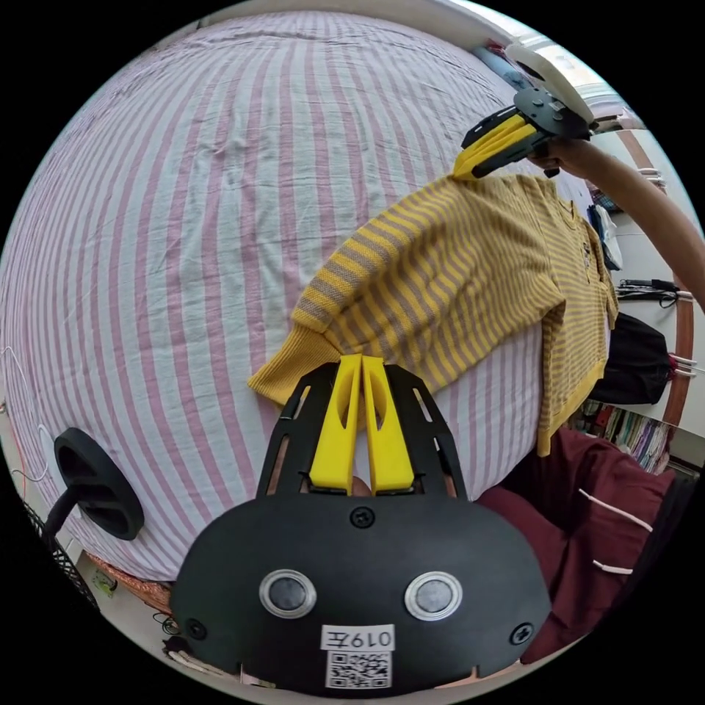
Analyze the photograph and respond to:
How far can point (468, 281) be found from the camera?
0.188 m

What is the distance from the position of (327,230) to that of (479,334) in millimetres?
189

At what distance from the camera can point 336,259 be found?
139 mm

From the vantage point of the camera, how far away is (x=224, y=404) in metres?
0.141

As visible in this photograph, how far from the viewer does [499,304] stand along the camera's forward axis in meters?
0.213

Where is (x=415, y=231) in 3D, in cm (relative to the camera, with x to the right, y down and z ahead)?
(5.0, -10.5, 14.9)

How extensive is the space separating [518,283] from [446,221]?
14.6 cm

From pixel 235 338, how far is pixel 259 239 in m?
0.079

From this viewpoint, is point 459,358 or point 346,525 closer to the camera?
point 346,525

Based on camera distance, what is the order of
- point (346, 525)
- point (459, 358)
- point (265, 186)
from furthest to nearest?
point (459, 358)
point (265, 186)
point (346, 525)

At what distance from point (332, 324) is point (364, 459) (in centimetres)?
12.8

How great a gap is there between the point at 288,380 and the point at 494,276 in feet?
0.821

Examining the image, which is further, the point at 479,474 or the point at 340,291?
the point at 479,474

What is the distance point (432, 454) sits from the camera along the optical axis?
68 mm

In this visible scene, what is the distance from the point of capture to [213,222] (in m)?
0.117

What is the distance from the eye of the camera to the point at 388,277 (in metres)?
0.156

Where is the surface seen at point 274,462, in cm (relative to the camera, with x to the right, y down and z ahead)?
(-3.0, 3.8, 6.7)

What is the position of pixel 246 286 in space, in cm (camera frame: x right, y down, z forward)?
(-8.1, -5.3, 13.6)

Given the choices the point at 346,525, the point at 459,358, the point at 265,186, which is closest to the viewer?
the point at 346,525

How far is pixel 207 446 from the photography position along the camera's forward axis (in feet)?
0.456

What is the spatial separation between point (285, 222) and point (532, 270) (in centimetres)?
33.4

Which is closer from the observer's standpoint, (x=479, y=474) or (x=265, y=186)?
(x=265, y=186)

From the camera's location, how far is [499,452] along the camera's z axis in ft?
0.812
